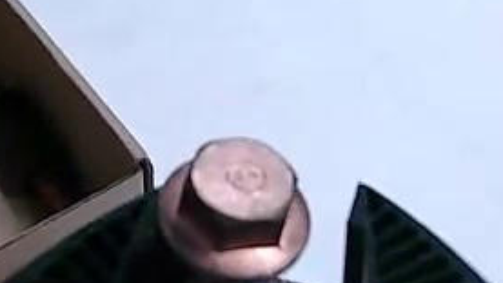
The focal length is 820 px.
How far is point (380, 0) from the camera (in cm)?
37.6
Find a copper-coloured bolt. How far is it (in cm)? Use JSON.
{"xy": [233, 211], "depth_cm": 10.6}
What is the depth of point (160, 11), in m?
0.360
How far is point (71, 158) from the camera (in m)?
0.280
